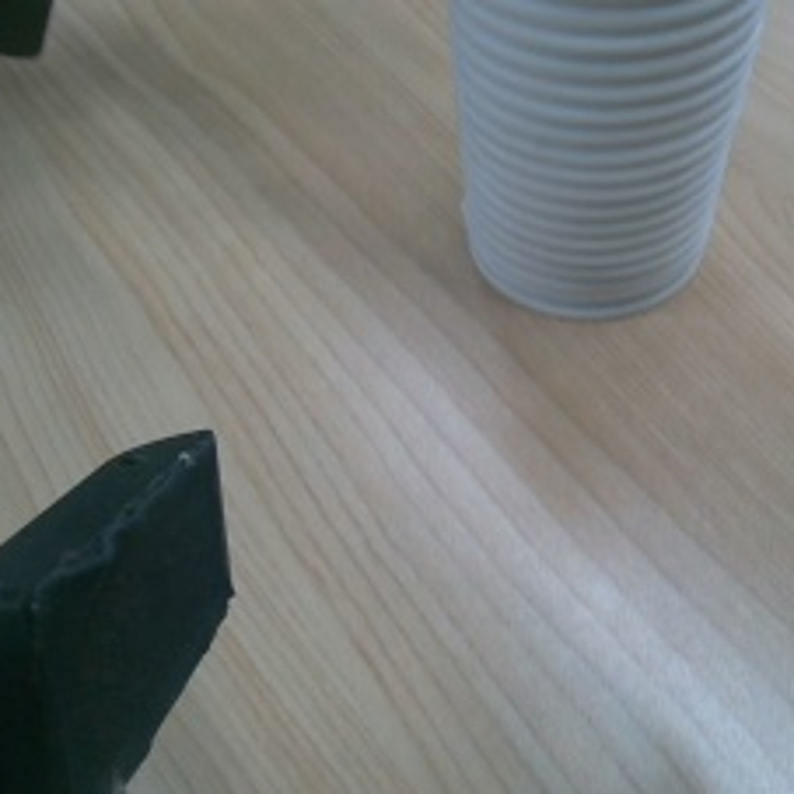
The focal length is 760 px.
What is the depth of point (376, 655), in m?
0.168
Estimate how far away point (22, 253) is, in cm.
24.5
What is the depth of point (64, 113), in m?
0.287
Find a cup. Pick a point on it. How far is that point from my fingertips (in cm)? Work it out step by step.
Where the fingertips would meet: pixel (552, 463), depth ~ 11.2 cm
Cup: pixel (599, 78), depth ~ 15.4 cm
Forward = object depth - fingertip depth = 15.4 - 11.2 = 4.2 cm
Right of the fingertips ~ 1.3 cm
Down from the fingertips ~ -7.6 cm
Total distance = sqrt(forward**2 + right**2 + down**2) = sqrt(4.2**2 + 1.3**2 + (-7.6)**2) = 8.8 cm
